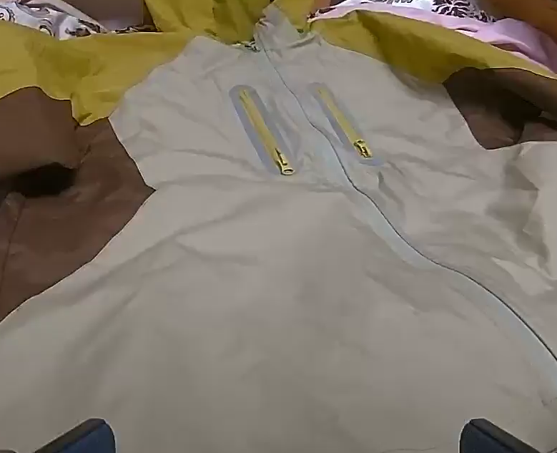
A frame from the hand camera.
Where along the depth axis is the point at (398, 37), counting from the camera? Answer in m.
0.668
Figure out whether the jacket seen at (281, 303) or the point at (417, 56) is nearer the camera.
jacket seen at (281, 303)
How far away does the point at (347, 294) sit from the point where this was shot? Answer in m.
0.328
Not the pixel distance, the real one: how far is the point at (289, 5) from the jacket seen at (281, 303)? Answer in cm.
50.6
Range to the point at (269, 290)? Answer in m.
0.331
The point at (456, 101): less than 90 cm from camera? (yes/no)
yes
